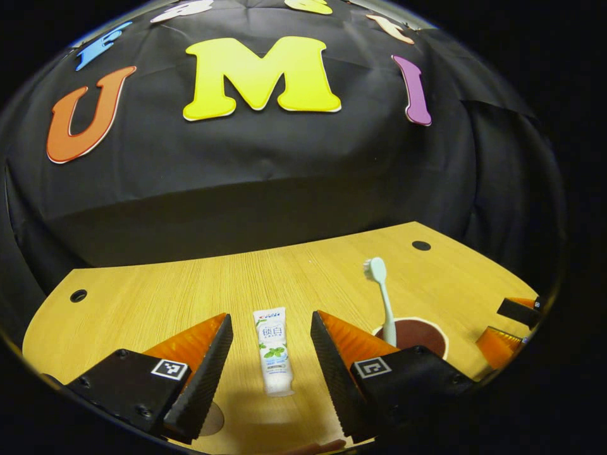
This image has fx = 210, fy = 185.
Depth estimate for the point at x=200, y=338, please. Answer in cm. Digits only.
9.3
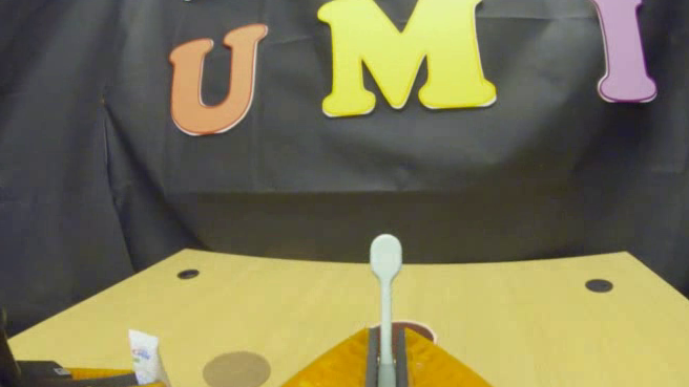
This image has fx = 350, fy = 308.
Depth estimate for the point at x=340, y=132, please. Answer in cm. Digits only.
70.5
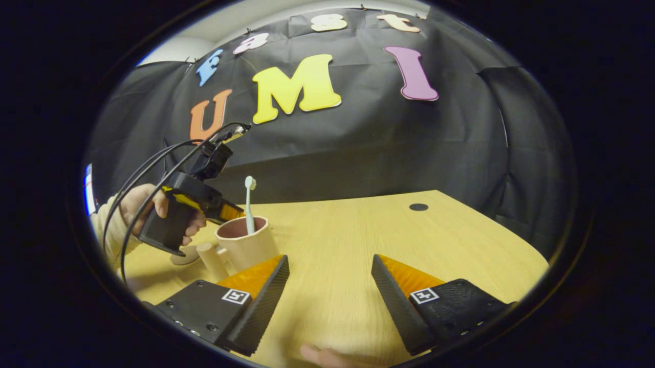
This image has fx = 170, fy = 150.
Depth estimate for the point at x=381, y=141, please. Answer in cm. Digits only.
51.7
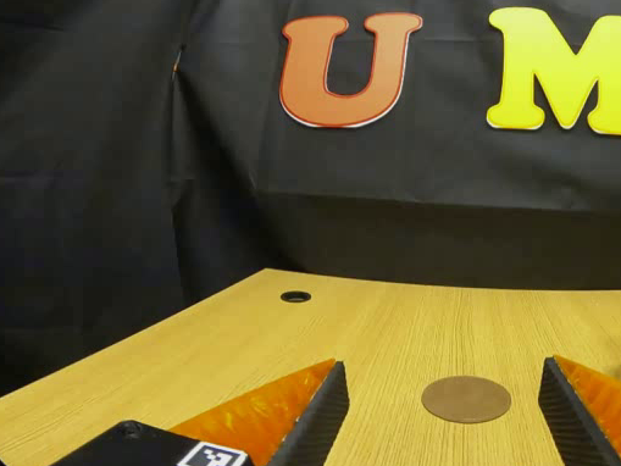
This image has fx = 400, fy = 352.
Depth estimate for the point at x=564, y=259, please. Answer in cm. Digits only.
61.9
